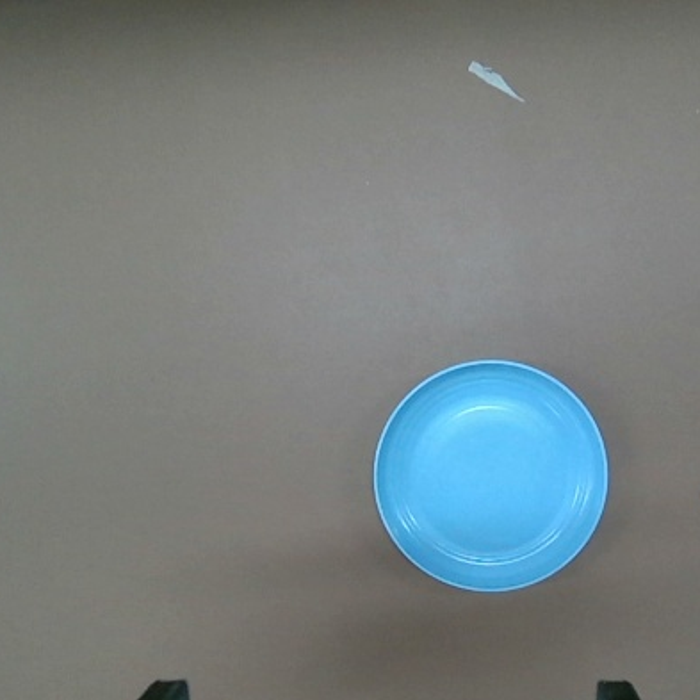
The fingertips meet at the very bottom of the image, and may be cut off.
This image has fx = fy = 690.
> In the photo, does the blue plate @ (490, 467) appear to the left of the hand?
Nope.
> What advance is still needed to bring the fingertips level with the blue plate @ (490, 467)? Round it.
Approx. 0.44 m.
